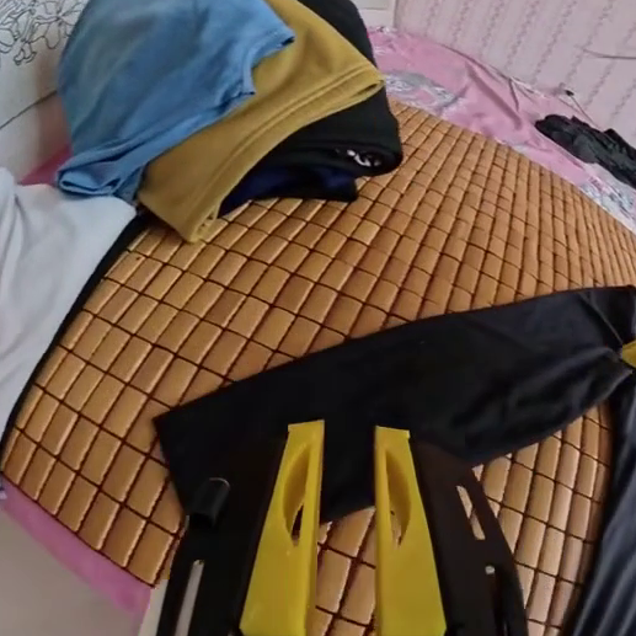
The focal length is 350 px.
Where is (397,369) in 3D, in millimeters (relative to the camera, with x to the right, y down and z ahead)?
(82, 51, 349)

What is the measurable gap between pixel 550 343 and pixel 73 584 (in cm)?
61.0

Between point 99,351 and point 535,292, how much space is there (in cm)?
58.1

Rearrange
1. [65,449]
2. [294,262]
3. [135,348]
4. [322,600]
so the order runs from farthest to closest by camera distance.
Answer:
[294,262]
[135,348]
[65,449]
[322,600]

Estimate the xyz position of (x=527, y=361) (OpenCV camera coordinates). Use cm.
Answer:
(25.2, 3.9, 37.1)

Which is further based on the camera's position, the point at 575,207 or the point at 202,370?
the point at 575,207

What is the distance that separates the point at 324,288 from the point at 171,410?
0.217m

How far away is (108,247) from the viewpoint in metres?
0.405

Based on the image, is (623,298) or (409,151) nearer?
(623,298)

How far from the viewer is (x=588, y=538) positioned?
25.0cm

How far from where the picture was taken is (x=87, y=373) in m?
0.332

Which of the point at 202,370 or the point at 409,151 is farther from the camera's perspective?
the point at 409,151

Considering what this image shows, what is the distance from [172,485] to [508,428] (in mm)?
345

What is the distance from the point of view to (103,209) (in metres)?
0.392

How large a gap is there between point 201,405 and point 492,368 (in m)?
0.316

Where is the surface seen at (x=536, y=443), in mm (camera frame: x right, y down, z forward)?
(243, 125, 316)

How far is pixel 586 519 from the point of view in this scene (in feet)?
0.864

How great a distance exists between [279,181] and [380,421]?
1.153ft

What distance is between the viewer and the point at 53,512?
247 mm

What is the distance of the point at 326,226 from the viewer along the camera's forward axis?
0.487m

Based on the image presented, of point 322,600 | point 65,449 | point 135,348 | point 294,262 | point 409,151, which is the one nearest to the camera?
point 322,600

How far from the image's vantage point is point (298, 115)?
0.366 m

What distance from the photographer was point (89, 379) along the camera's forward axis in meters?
0.328
